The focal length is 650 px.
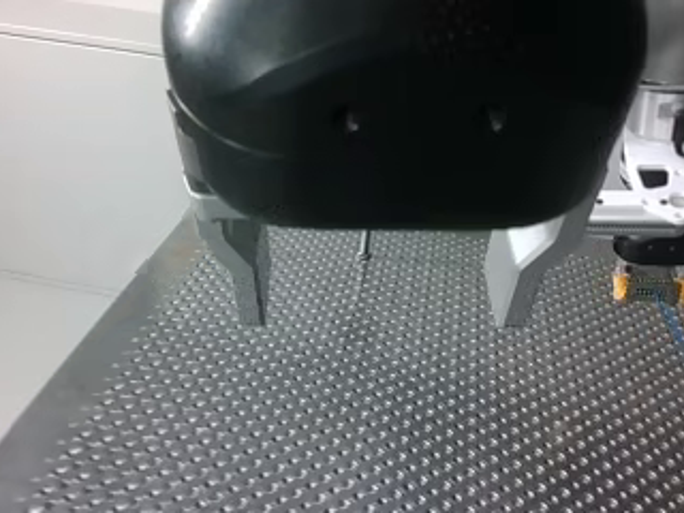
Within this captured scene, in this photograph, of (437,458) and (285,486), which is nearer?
(285,486)

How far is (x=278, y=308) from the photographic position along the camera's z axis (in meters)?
0.729

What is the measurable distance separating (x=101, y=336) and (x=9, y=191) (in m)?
1.247

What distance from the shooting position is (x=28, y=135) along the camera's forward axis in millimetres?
1605

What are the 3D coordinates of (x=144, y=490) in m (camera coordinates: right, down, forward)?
(-0.157, 0.187, 0.512)

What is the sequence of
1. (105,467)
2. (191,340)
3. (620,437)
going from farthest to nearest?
(191,340) → (620,437) → (105,467)

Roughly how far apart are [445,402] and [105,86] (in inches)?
47.27

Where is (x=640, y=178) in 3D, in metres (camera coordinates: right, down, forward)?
(0.246, -0.064, 0.544)

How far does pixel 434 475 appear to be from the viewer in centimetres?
55.2

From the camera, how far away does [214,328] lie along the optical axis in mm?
689

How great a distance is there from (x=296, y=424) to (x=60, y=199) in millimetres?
1335

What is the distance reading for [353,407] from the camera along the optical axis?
0.611 metres

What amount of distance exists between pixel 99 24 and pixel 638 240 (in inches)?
50.29

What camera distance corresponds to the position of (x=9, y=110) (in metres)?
1.577

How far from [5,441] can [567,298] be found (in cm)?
62.5

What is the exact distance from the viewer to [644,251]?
0.590 m

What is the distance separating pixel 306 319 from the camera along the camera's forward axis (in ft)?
2.349

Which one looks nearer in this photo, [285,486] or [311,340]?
[285,486]

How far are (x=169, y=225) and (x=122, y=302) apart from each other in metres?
0.982

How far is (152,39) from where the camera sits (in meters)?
1.425

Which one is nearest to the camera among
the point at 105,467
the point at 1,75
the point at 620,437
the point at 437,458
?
the point at 105,467

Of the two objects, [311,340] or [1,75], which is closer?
[311,340]

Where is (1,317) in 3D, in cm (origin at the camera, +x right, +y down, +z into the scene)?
(-91.3, 16.3, 173.1)
